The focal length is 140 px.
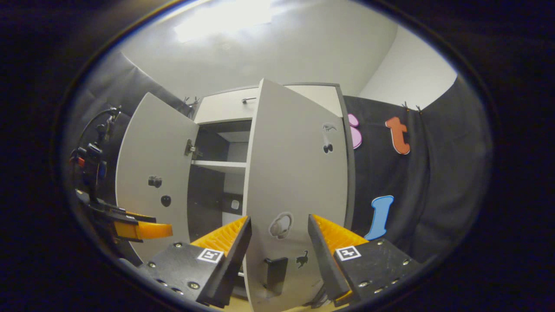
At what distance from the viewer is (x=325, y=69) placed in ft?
4.24

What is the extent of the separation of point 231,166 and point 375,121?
79.5 centimetres

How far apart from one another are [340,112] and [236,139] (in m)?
0.48

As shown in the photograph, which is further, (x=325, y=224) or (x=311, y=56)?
(x=311, y=56)

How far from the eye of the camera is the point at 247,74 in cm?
139.1

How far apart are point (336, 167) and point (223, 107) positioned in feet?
1.41

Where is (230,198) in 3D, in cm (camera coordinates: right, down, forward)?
(-24.1, 22.2, 64.1)

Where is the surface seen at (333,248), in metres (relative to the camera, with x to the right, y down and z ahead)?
(0.042, 0.078, 0.081)

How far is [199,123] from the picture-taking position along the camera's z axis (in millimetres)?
448

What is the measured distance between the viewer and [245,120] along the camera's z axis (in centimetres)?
41.9

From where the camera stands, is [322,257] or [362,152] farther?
[362,152]

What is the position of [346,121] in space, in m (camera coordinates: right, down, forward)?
(0.194, -0.121, 0.351)

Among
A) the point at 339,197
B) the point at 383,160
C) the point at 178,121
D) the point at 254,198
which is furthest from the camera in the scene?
the point at 383,160

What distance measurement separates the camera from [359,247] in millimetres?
65

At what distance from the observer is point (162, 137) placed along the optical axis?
28.8cm

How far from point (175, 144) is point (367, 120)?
911 millimetres

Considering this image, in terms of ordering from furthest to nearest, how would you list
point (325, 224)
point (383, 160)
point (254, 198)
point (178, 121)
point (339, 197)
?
point (383, 160) > point (178, 121) > point (339, 197) > point (254, 198) > point (325, 224)

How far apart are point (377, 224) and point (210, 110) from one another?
3.293 ft

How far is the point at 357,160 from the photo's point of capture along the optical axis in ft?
2.05

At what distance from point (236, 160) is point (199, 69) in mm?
1465

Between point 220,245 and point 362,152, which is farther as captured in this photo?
point 362,152

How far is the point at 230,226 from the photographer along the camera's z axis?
0.388ft

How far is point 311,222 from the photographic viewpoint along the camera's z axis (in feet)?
0.46
